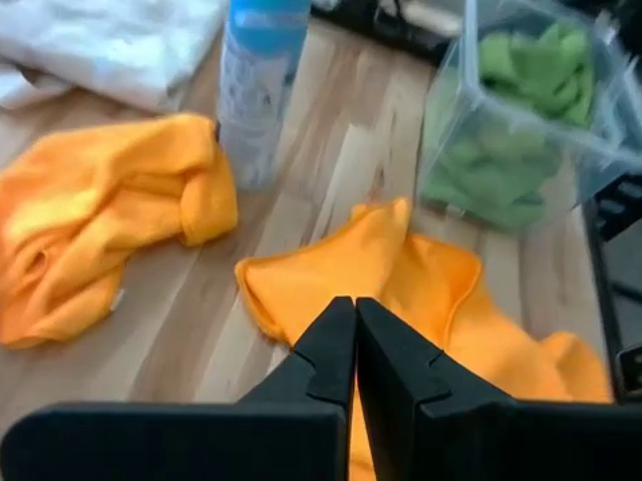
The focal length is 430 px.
Input: Compare the depth of the point at x=242, y=210 and the point at x=400, y=131. Which is farther?
Output: Seen from the camera, of the point at x=242, y=210 and the point at x=400, y=131 the further one is the point at x=400, y=131.
Input: Compare the depth of the point at x=174, y=185 and the point at x=103, y=452. Which is farther?
Output: Seen from the camera, of the point at x=174, y=185 and the point at x=103, y=452 the further one is the point at x=174, y=185.
Input: How far does the camera sit from the point at x=444, y=253, in m?
Output: From the viewpoint of this photo, the point at x=444, y=253 is 0.418 m away.
Input: Quick one: depth of the point at x=79, y=75, in m?
Output: From the viewpoint of this photo, the point at x=79, y=75 is 0.409 m away.
Input: Measure the straight-line distance from the point at x=103, y=452 to the point at x=444, y=253. In m, please.
Output: The actual distance between the point at x=103, y=452 and the point at x=444, y=253 is close to 0.407 m.
Input: How far is the point at x=381, y=285 from me, looking through this camera, in m?
Output: Seen from the camera, the point at x=381, y=285 lies at a depth of 0.372 m.
